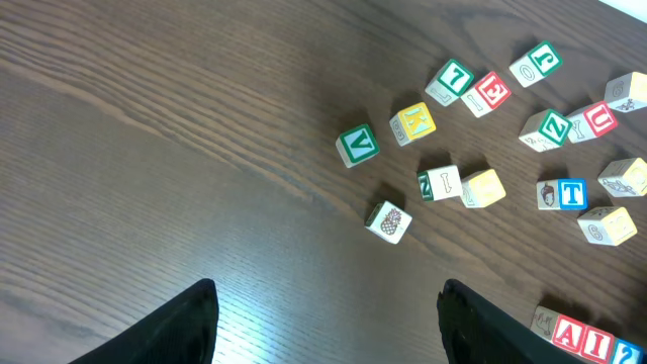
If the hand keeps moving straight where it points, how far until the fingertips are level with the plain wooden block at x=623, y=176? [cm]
23.1 centimetres
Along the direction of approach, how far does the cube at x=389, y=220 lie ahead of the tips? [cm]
18.7 centimetres
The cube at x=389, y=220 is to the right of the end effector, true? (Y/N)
Y
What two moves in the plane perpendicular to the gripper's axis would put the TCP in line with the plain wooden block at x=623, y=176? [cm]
Right 30.4 centimetres and down 6.9 centimetres
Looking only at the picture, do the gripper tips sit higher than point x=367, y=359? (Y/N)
Y
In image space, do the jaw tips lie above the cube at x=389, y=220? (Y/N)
N
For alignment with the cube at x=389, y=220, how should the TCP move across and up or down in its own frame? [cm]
Right 5.9 centimetres and down 9.4 centimetres
